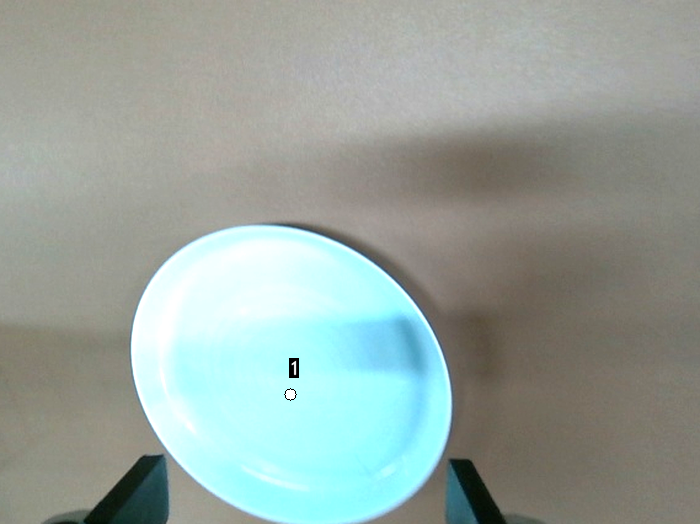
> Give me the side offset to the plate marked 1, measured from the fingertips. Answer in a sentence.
The side-to-side move that centers the gripper on the plate marked 1 is 19 millimeters left.
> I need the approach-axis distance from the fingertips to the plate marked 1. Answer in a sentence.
Depth-wise, along the approach, the plate marked 1 lies in front of the fingers by 119 millimeters.
